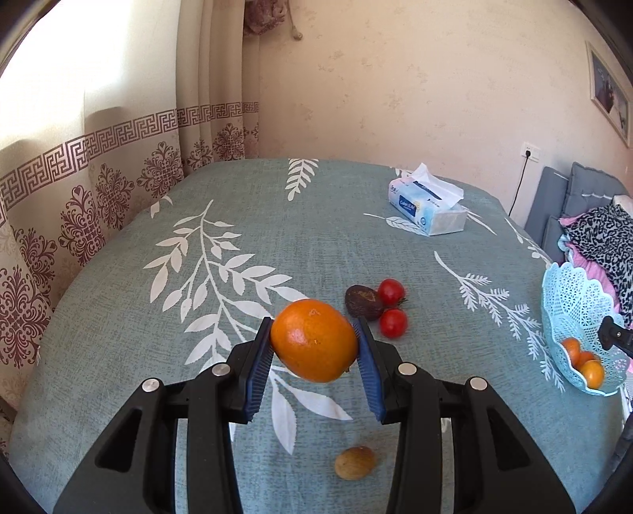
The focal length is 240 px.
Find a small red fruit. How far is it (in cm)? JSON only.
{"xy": [394, 322], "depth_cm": 20.5}
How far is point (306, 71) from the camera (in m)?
0.85
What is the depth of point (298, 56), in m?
0.81
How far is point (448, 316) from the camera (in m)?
0.23
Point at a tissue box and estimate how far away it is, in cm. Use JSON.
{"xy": [410, 197], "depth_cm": 37.2}
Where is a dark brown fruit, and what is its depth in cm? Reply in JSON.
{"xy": [363, 302], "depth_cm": 22.0}
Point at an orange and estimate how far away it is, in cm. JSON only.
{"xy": [313, 338], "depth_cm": 9.6}
